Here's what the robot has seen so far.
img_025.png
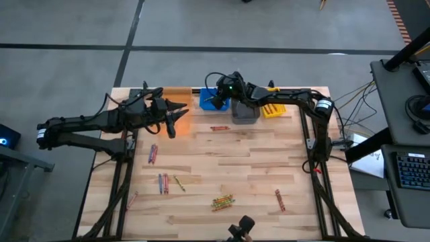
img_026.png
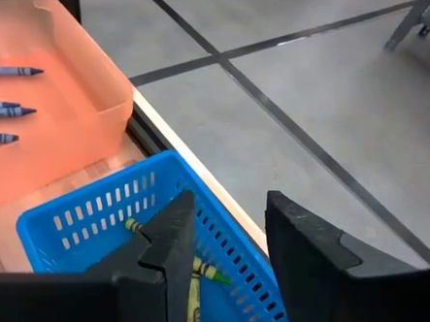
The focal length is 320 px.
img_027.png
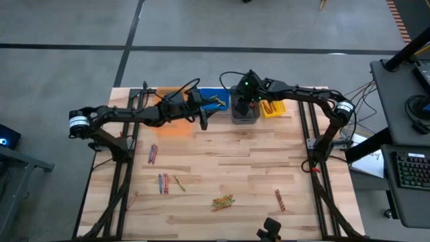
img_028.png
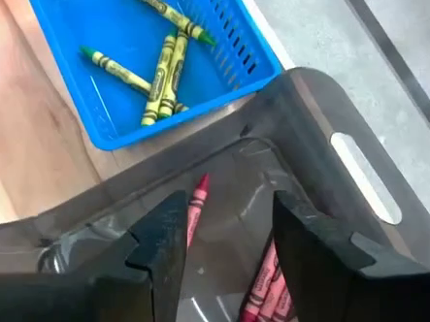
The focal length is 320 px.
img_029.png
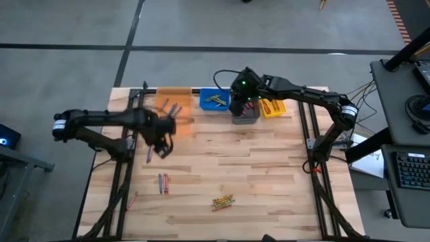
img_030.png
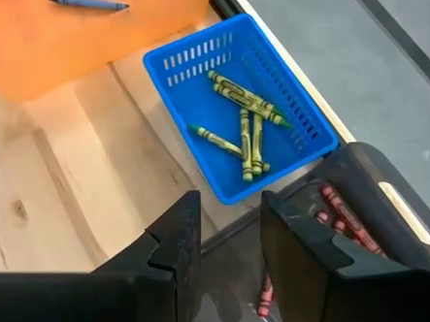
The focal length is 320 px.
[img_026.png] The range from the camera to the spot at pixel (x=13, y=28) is 32.1 centimeters.
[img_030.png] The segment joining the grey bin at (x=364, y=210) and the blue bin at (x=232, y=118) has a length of 15.0 centimeters.
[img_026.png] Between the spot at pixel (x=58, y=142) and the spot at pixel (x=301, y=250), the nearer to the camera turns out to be the spot at pixel (x=301, y=250).
